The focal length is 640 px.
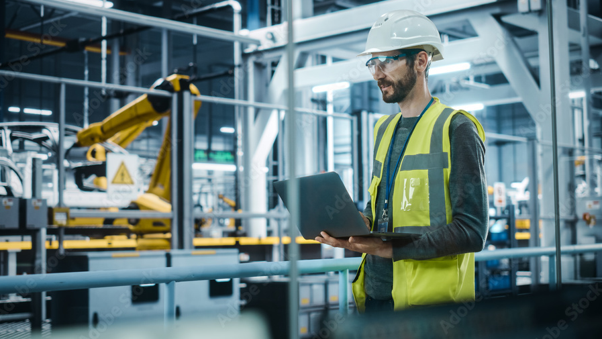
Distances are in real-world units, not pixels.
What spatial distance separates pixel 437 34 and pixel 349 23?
6.99 m

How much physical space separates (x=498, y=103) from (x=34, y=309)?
33.8 ft

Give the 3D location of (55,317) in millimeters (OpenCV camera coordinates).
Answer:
(-2130, 1286, 5504)

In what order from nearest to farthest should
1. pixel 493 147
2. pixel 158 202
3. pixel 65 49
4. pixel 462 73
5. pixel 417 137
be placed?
pixel 417 137
pixel 158 202
pixel 65 49
pixel 462 73
pixel 493 147

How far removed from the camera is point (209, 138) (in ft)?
78.9

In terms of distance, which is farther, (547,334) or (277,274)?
(277,274)

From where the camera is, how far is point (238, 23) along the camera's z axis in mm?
9927

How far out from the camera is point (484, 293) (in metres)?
8.25

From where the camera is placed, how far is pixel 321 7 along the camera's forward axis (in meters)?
15.6

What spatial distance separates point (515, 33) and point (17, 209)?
14435 millimetres

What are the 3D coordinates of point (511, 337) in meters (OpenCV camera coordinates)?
(0.63, 0.50, 1.93)

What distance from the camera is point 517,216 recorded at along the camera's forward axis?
1164 cm

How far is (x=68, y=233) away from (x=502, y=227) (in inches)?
322

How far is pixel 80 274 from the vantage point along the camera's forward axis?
2.17 meters

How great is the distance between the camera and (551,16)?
89.7 inches

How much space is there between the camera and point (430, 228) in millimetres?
1829

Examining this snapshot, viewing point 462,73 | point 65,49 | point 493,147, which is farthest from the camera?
point 493,147

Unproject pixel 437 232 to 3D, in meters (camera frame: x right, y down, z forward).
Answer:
(0.38, 0.17, 1.77)

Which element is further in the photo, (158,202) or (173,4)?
(173,4)

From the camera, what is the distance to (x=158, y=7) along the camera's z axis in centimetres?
1917

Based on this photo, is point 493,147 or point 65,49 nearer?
point 65,49

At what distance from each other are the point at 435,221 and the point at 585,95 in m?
8.93

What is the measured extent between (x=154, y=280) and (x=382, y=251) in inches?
37.4
